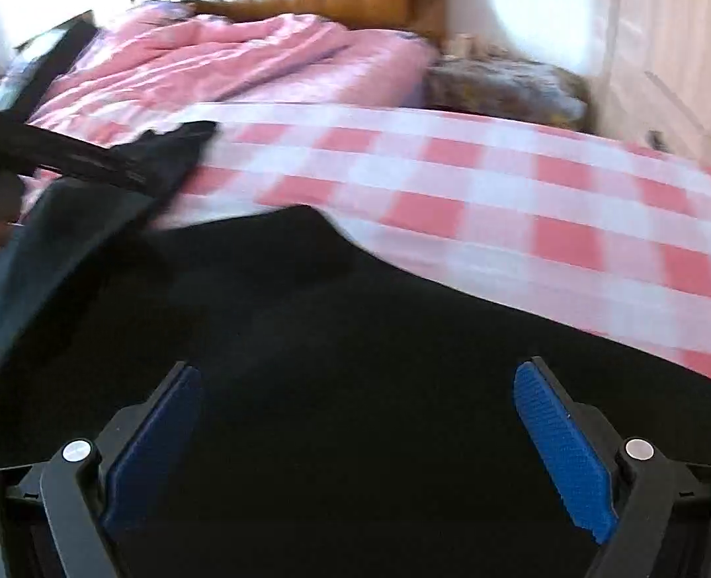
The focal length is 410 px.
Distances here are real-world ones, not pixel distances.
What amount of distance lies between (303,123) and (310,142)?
5.5cm

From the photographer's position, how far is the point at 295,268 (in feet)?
0.816

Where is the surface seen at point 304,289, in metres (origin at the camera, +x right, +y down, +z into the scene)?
(-0.030, 0.001, 0.236)

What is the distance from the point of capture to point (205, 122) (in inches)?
18.35

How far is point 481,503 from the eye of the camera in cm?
14.5

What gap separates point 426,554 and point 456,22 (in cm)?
173.9

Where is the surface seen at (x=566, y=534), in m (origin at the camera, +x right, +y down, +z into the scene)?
(0.086, 0.104, 0.130)

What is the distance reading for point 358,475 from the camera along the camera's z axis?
15.8cm

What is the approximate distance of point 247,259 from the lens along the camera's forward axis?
259 millimetres

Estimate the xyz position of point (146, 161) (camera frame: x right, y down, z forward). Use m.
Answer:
(-0.233, -0.138, 0.395)

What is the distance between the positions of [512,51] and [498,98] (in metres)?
0.420

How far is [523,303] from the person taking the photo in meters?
0.239

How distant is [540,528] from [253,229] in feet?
0.792

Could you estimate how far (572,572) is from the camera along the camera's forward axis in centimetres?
11.8

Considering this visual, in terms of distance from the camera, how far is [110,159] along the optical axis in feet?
0.697

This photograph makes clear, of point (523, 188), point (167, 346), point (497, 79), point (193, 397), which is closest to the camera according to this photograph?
point (193, 397)

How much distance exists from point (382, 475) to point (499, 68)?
4.830 feet

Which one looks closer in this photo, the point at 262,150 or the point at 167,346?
the point at 167,346

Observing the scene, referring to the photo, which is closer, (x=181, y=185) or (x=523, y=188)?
(x=523, y=188)

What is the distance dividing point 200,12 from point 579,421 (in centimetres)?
208.8

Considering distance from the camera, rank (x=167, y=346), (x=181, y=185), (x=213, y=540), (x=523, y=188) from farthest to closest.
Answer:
1. (x=181, y=185)
2. (x=523, y=188)
3. (x=167, y=346)
4. (x=213, y=540)

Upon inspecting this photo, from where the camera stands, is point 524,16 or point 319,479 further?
point 524,16

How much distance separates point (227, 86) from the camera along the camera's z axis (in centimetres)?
86.8
